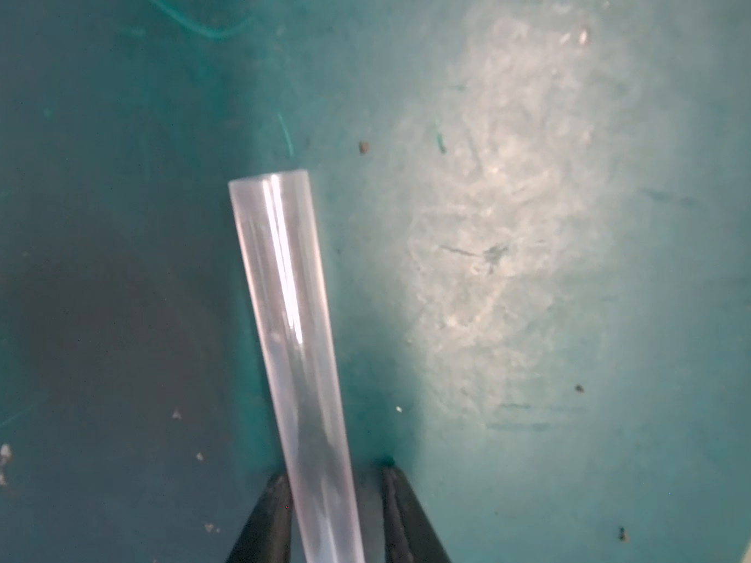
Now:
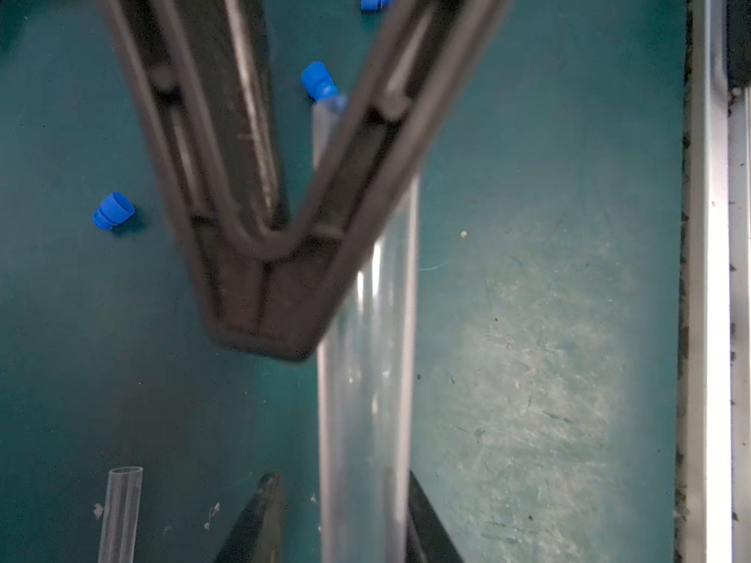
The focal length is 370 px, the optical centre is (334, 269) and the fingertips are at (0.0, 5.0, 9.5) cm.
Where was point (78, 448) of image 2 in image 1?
out of view
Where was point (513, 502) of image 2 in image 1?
[550, 368]
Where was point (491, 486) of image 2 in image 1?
[512, 348]
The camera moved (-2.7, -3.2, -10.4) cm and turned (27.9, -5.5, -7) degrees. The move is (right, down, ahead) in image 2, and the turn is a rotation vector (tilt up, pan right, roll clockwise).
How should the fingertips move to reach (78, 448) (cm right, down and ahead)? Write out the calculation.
Match in image 1: out of view, so can't triangulate
Depth ≈ 19.0 cm
Right of the camera ≈ -13.2 cm
Down from the camera ≈ 8.5 cm
From the fingertips = (right, down, depth) - fingertips = (-13.2, 8.5, 19.0) - (0.0, 5.0, 9.5) = (-13.2, 3.5, 9.5) cm
Between the fingers? no
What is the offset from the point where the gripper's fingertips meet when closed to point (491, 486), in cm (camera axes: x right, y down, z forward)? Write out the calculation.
Match in image 1: (512, 348)
Lens distortion: small, but non-square pixels can throw off triangulation
Depth ≈ 16.5 cm
Right of the camera ≈ 7.0 cm
Down from the camera ≈ 9.0 cm
From the fingertips = (right, down, depth) - fingertips = (7.0, 9.0, 16.5) - (0.0, 5.0, 9.5) = (7.0, 4.0, 7.0) cm
Between the fingers? no
